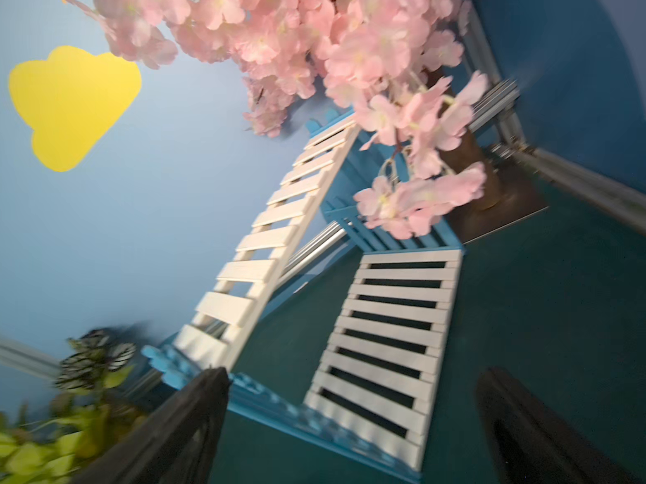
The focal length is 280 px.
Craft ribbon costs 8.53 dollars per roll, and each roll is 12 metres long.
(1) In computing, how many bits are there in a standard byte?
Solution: A standard byte has eight bits.
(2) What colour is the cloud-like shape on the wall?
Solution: Yellow.
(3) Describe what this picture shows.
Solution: A white and blue slatted structure stands on a dark green surface, with pink blossoms above it, a yellow cloud-like shape on a blue wall, and two dark gripper fingers at the bottom.
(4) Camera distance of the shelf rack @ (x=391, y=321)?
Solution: 456 millimeters
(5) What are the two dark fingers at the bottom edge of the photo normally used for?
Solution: They are used for gripping and holding objects.
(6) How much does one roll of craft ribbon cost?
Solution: One roll of craft ribbon costs 8.53 dollars.
